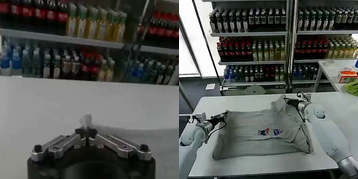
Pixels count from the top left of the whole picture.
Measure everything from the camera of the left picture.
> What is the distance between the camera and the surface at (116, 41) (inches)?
Approximately 47.4 in.
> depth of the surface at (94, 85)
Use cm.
Approximately 42.5 cm.
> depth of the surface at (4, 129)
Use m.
Approximately 0.242 m.
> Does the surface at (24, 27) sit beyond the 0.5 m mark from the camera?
Yep.
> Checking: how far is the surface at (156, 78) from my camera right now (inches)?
Approximately 57.6 in.
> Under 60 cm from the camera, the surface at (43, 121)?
Yep.
